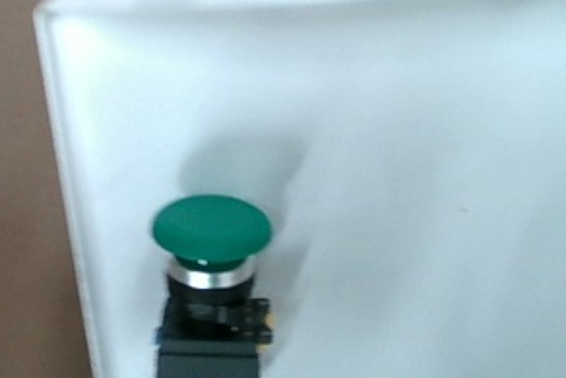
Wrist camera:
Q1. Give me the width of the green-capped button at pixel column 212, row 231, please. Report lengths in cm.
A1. 3.7

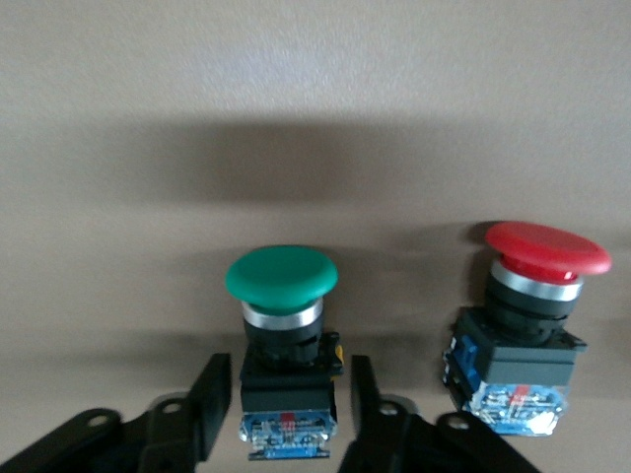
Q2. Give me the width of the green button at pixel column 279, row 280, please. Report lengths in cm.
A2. 3.8

